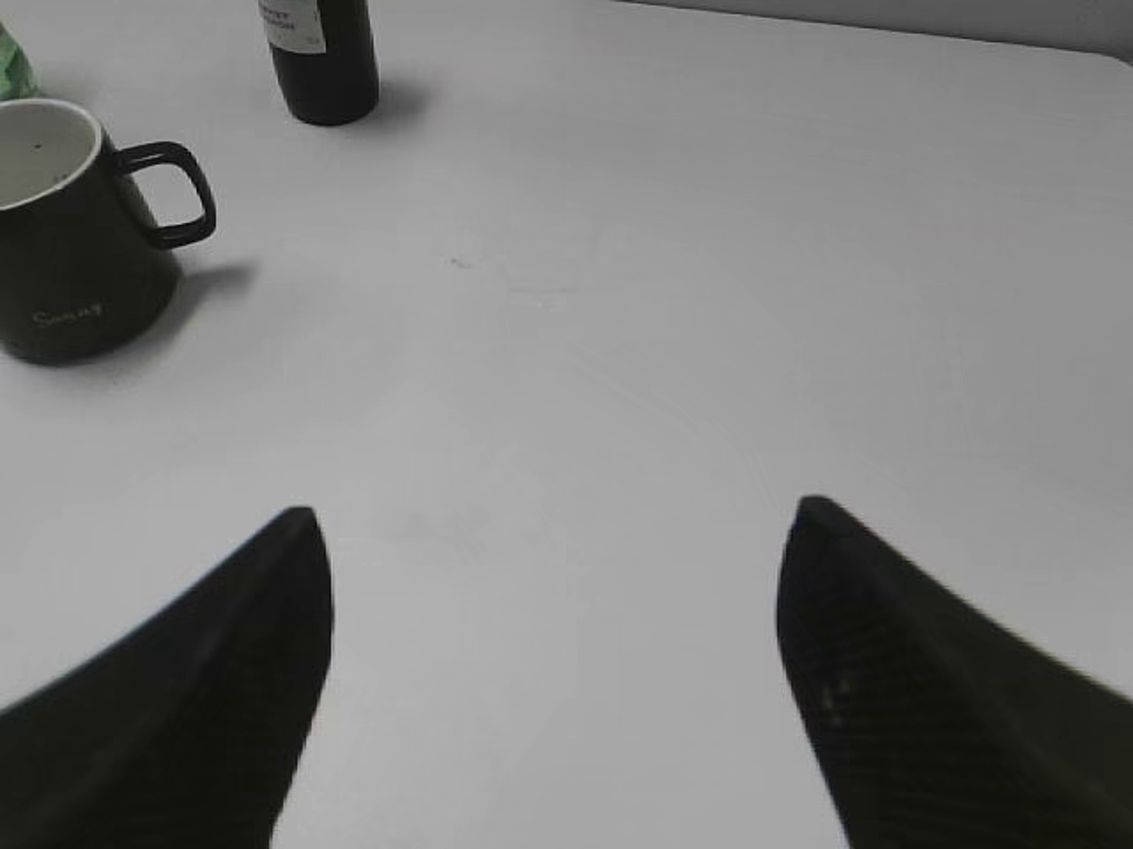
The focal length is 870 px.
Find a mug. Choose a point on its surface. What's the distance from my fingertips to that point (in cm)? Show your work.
Where the fingertips would meet: pixel (561, 575), depth: about 12.1 cm
Mug: pixel (75, 230), depth: about 36.0 cm
Forward = object depth - fingertip depth = 36.0 - 12.1 = 23.9 cm
Right of the fingertips: about -20.2 cm
Down from the fingertips: about -9.2 cm
Total distance = sqrt(forward^2 + right^2 + down^2) = sqrt(23.9^2 + (-20.2)^2 + (-9.2)^2) = 32.6 cm
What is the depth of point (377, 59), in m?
0.576
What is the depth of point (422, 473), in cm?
37.3
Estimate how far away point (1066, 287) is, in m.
0.451
